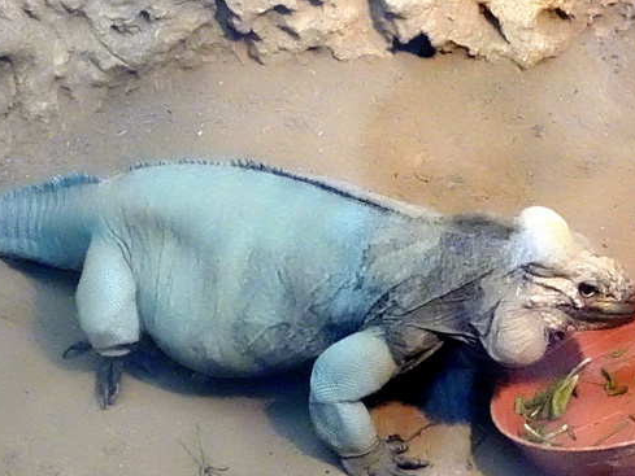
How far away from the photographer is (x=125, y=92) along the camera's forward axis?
5.83 metres

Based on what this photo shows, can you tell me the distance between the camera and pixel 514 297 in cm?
432

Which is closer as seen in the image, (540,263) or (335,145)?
(540,263)

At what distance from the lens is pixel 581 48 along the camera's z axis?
582cm

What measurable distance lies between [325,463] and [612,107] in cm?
229

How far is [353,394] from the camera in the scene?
4.37 m

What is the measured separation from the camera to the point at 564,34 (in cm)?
586

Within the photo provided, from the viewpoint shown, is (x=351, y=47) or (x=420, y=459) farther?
(x=351, y=47)

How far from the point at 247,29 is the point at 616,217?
6.56 feet

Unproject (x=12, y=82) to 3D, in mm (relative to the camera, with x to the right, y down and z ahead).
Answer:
(-1515, -775, 5666)

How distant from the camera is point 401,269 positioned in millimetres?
4465

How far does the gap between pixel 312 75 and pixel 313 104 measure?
182 mm

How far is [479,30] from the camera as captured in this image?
5.85 meters

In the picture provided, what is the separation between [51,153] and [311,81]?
1.35 metres

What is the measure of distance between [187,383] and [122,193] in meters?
0.88

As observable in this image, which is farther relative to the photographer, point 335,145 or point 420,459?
point 335,145

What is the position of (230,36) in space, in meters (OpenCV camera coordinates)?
(-0.44, -1.01, 5.85)

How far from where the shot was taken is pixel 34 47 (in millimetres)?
5633

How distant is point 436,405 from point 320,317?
619 mm

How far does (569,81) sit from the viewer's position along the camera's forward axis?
5.72 m

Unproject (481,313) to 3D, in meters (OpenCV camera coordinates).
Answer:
(0.61, 0.29, 4.39)
